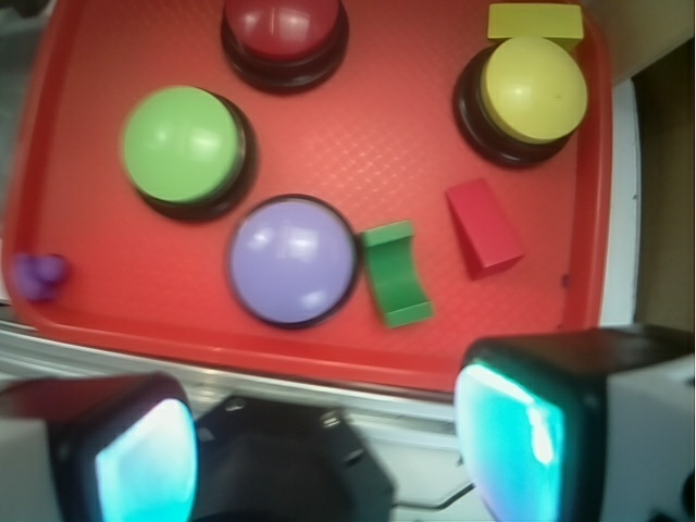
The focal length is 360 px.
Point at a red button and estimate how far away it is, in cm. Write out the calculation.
Location: (274, 29)
Edge pixels: (232, 30), (331, 30)
Apparent size = 331 - 232 = 99 px
Real size ≈ 6.5 cm
Distance = focal length × real size / apparent size = 360 × 6.5 / 99 = 23.6 cm
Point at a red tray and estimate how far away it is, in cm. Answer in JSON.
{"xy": [368, 141], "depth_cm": 25.1}
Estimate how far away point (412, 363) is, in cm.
24.3
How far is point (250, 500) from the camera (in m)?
0.173
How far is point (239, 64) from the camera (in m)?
0.243
